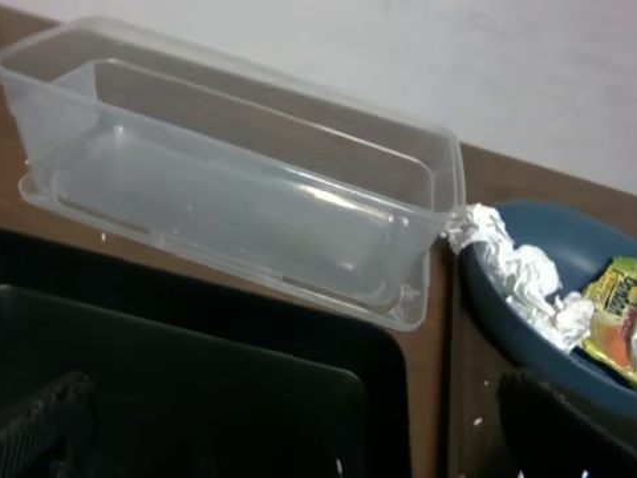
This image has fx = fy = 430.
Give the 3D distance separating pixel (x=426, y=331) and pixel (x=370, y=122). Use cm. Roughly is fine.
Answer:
18 centimetres
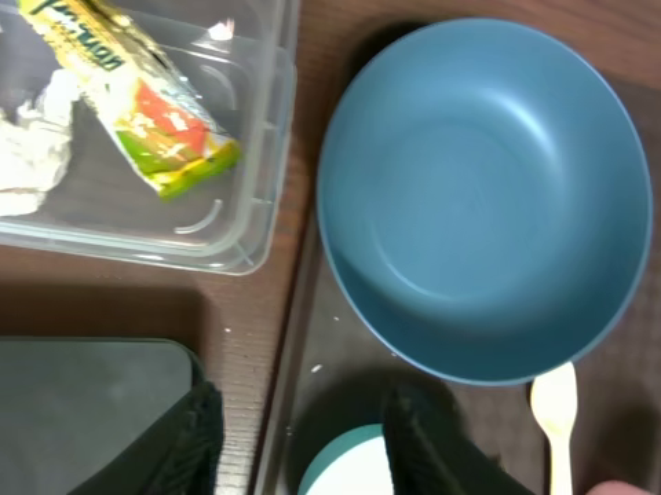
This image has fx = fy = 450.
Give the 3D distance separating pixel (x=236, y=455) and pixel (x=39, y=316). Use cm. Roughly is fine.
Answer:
14 centimetres
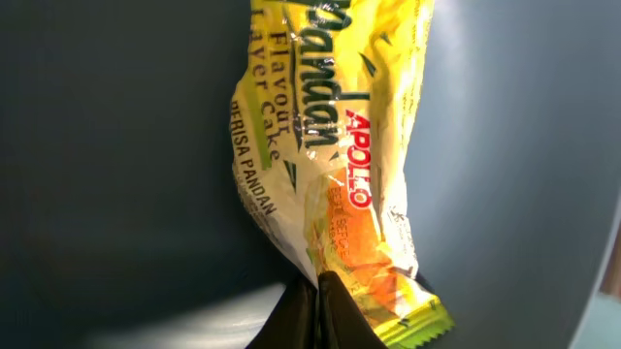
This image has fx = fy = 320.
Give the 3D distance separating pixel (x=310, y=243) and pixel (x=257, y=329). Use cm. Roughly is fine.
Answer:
5 centimetres
